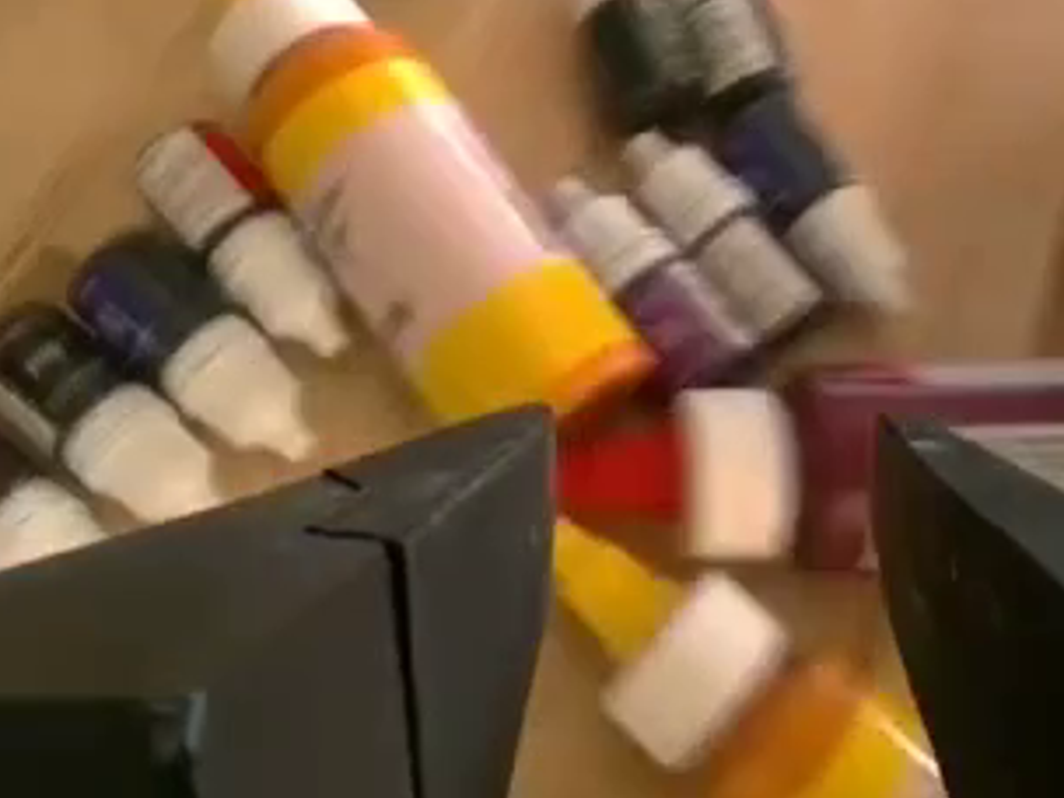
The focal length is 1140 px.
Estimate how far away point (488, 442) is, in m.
0.093
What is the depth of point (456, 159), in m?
0.190
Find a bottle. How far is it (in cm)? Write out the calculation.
Pixel: (495, 316)
Endpoints: (314, 238), (466, 126)
Apparent size = sqrt((466 - 314)^2 + (238 - 126)^2) = 189 px
True size ≈ 3.2 cm
Depth = focal length * true size / apparent size = 1140 * 3.2 / 189 = 19.3 cm
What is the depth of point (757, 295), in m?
0.206
